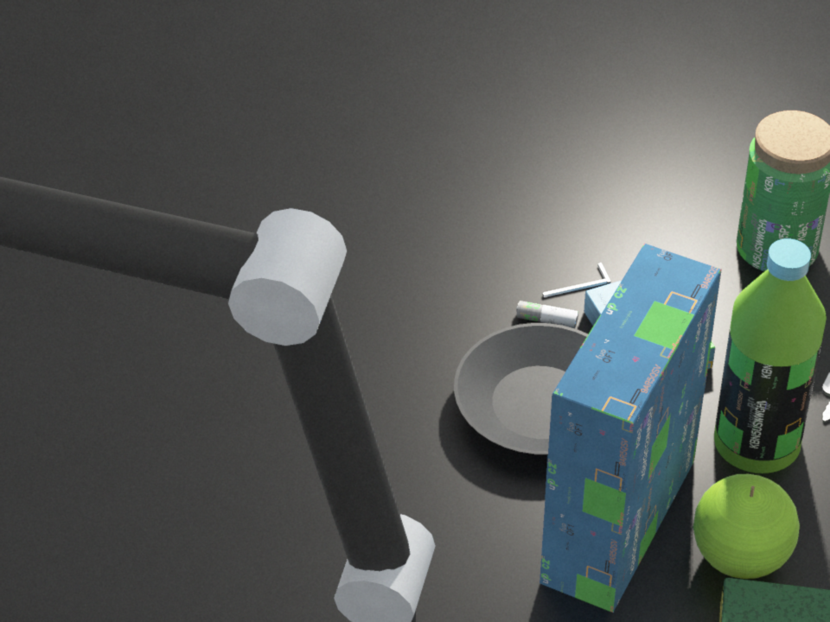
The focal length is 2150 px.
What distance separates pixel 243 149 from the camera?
1942mm

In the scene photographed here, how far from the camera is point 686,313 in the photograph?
1.502 meters

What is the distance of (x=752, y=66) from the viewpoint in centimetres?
202.1

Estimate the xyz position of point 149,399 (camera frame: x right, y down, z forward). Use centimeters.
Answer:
(-21.5, 7.2, 173.3)

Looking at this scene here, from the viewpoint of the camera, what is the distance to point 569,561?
5.148 ft

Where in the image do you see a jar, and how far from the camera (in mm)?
(785, 186), 1750 mm

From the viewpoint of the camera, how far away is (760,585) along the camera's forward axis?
156.6 cm

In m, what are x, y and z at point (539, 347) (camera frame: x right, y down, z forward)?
(0.102, 0.030, 1.755)

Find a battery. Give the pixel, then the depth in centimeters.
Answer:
(546,314), 178.1 centimeters

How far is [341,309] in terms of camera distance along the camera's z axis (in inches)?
70.95

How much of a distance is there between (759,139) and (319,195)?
396mm

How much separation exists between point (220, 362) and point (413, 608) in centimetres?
40.5

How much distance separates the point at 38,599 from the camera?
1597mm

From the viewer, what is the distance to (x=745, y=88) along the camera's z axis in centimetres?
199.8

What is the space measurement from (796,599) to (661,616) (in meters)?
0.100

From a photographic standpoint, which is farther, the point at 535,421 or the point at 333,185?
the point at 333,185

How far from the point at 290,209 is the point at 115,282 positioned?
59.1 cm

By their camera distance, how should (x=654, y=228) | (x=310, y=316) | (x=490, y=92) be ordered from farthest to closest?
(x=490, y=92)
(x=654, y=228)
(x=310, y=316)

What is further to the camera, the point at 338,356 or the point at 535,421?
the point at 535,421
